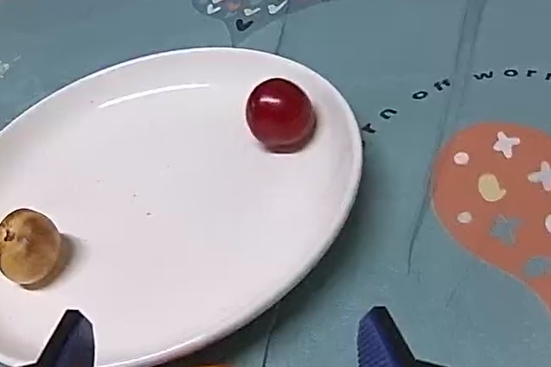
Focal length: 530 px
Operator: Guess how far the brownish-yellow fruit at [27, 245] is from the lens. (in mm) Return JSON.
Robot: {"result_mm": 266}
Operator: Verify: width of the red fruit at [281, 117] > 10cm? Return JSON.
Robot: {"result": false}
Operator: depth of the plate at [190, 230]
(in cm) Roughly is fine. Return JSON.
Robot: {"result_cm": 29}
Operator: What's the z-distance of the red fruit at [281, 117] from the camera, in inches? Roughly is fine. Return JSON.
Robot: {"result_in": 12}
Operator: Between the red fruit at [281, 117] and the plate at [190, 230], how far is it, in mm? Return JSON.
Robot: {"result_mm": 80}
